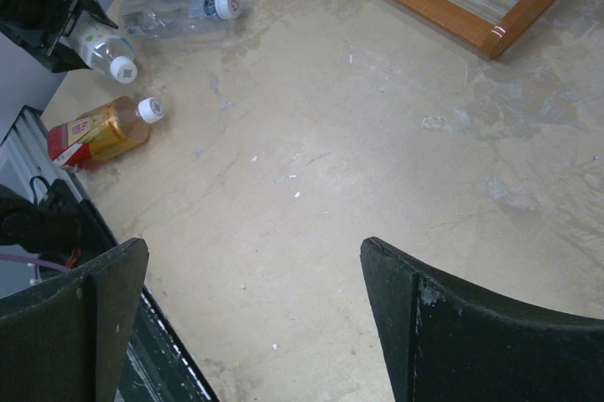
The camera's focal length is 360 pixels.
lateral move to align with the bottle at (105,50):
8 in left.
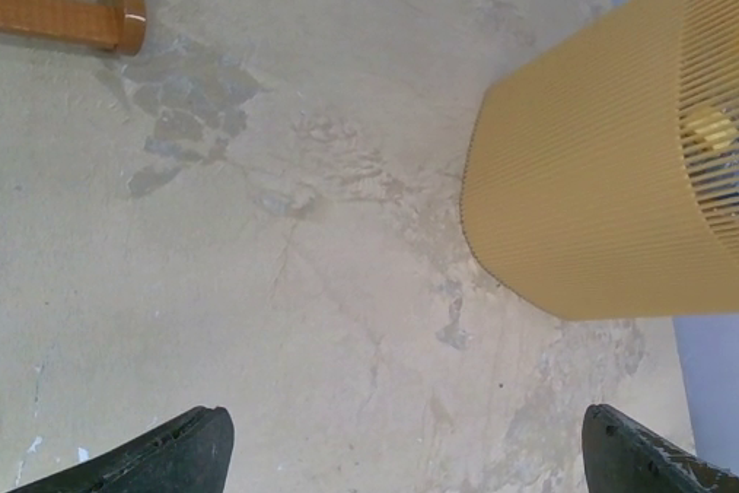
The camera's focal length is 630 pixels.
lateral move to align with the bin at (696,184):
6 in right.
